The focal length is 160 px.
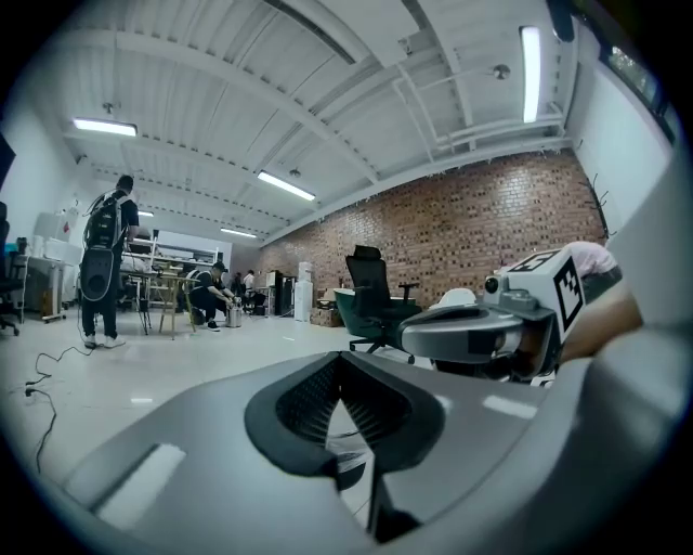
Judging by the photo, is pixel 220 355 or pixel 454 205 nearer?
pixel 220 355

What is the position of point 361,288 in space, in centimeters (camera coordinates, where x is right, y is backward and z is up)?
(16.0, -127.1, -9.4)

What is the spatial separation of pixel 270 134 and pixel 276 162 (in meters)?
0.591

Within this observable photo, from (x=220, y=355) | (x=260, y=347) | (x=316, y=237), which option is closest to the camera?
(x=220, y=355)

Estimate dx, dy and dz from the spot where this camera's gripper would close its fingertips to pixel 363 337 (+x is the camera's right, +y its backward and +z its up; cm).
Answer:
(29.0, -196.4, -75.0)

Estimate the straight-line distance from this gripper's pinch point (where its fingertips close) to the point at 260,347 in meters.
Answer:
1.800

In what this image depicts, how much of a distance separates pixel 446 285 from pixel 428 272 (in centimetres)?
31.2

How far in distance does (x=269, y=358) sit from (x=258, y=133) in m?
2.957

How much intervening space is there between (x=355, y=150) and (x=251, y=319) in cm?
381.3

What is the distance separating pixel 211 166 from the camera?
2.112 meters

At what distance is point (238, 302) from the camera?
8.263 feet

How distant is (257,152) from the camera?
85.77 inches

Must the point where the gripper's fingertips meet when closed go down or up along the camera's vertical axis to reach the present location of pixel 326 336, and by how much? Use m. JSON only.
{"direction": "down", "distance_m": 0.758}

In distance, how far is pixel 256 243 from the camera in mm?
5534

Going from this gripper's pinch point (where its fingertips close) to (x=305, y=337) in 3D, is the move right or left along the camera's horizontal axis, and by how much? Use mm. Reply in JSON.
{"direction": "left", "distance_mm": 461}

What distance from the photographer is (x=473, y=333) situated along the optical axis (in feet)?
0.303

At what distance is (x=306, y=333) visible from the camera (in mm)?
2281

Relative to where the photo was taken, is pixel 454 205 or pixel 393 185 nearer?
pixel 454 205

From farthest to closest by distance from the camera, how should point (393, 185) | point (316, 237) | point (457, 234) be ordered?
point (316, 237), point (393, 185), point (457, 234)

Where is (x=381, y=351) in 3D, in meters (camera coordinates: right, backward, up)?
(0.397, -1.480, -0.726)

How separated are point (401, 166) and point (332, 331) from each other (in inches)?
122.35

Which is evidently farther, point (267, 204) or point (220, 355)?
point (267, 204)

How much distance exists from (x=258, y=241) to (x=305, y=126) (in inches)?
186.64

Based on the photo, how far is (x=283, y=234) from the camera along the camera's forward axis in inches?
189.74

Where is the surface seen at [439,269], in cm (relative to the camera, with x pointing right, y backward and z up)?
(135.6, -205.8, 10.3)

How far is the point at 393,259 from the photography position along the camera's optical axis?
8.249ft

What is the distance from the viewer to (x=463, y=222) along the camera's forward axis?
1.866 meters
